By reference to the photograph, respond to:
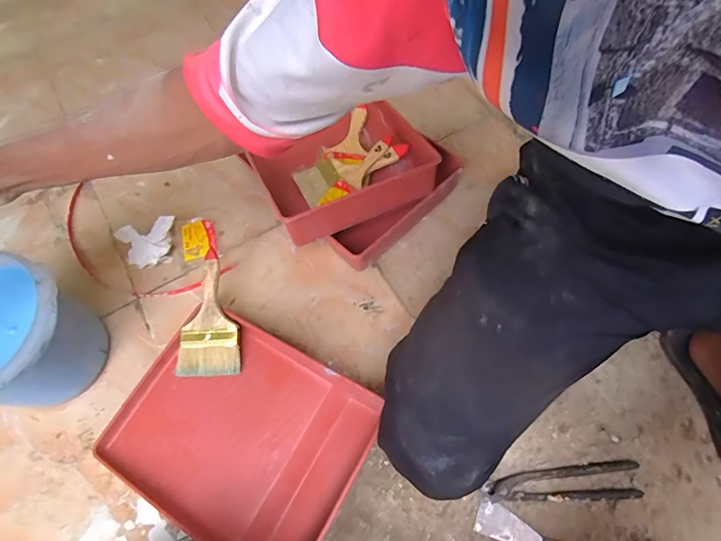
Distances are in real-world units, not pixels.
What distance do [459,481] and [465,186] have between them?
57.9 cm

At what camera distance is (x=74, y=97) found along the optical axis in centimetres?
100.1

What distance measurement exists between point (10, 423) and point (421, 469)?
68.1 centimetres

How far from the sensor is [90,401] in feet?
2.345

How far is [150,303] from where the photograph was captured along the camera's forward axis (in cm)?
77.9

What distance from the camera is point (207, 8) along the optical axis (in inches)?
40.95

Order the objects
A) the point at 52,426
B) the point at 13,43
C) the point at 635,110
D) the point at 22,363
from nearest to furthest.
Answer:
1. the point at 635,110
2. the point at 22,363
3. the point at 52,426
4. the point at 13,43

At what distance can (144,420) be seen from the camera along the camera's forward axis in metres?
0.655

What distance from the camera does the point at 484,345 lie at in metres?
0.432

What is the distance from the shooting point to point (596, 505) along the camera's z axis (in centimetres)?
61.0

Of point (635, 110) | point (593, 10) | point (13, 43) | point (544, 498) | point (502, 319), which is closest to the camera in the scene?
point (593, 10)

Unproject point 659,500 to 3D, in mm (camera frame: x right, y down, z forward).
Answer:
(427, 329, 617)

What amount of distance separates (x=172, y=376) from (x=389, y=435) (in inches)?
15.41

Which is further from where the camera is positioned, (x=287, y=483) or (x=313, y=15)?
(x=287, y=483)

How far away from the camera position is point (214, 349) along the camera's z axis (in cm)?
67.6

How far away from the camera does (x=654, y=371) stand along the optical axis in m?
0.695

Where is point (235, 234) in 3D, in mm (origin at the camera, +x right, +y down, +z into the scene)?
(-243, -71, 841)

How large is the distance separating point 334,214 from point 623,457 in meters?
0.564

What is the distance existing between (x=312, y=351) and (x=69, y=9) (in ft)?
3.705

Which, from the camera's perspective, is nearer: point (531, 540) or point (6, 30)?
point (531, 540)

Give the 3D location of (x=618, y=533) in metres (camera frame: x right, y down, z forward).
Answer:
(0.361, 0.368, 0.605)

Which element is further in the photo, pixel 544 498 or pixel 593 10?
pixel 544 498

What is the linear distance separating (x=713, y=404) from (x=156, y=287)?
91.4cm
